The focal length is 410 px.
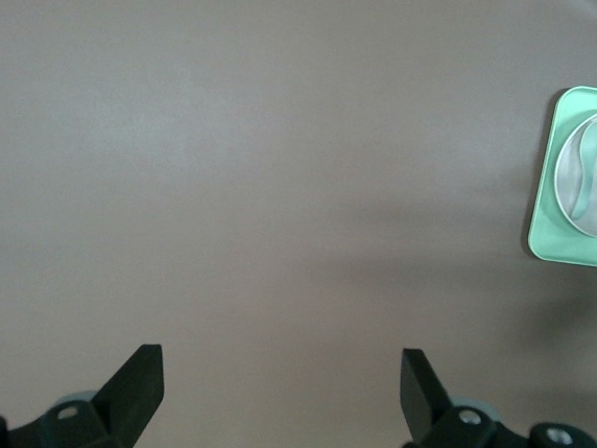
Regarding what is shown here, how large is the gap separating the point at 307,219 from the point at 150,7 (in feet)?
1.23

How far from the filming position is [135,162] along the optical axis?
0.60 metres

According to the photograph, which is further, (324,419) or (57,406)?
(324,419)

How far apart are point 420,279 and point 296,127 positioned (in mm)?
300

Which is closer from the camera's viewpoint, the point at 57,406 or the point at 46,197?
the point at 57,406

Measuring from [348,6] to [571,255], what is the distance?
0.52 m

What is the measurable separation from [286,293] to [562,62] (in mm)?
544

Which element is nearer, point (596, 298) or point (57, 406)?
point (57, 406)

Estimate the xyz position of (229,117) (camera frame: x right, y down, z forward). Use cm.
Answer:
(-10.1, -15.6, 59.0)

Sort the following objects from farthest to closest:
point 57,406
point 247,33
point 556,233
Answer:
point 556,233 → point 247,33 → point 57,406

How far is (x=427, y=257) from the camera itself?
0.62 meters

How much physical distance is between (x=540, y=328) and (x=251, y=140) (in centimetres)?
54.8

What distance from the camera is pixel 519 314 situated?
2.099 ft

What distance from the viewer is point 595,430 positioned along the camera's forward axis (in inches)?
26.34

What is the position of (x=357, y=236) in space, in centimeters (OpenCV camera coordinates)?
(9.0, 1.9, 61.7)

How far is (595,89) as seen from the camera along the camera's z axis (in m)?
0.59

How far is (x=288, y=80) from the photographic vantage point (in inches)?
23.05

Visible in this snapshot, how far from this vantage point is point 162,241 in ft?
2.01

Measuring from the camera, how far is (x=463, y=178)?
2.000ft

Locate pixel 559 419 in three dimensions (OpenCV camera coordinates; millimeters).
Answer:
(437, 326, 665)

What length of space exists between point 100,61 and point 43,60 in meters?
0.08

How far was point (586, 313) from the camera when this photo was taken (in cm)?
64.2

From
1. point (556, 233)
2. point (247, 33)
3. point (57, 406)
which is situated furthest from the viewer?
point (556, 233)
